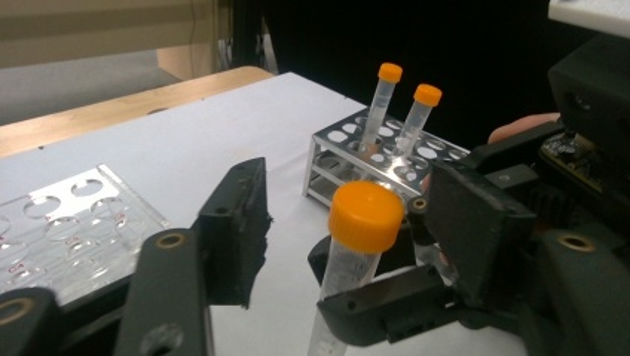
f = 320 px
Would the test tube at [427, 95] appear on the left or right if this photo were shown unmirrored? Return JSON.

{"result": "right"}

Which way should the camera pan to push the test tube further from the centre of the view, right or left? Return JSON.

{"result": "left"}

